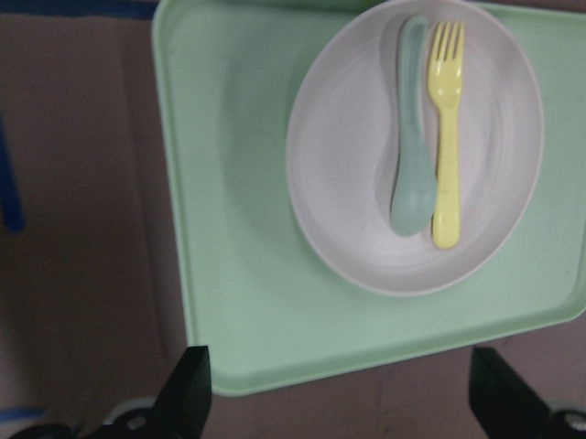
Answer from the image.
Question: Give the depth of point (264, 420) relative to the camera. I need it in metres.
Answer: I'd say 0.306 m.

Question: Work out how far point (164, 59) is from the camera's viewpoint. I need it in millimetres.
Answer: Depth: 222 mm.

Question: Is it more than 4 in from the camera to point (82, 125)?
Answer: Yes.

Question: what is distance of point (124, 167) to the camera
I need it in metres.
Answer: Estimated at 0.229 m.

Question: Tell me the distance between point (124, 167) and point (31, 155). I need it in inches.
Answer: About 1.7 in, straight-line.

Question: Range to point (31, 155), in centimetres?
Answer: Point (31, 155) sits about 21.2 cm away.

